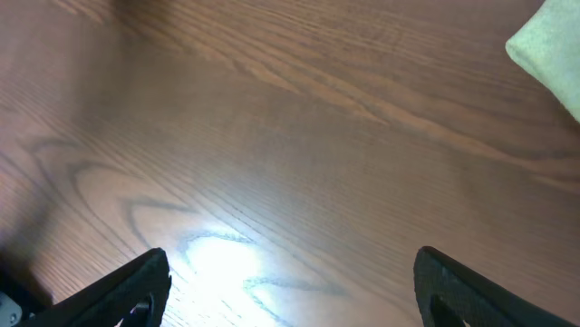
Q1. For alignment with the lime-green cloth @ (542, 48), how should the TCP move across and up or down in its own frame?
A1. right: 23.7cm, then up: 5.4cm

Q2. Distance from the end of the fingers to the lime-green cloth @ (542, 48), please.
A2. 33.0cm

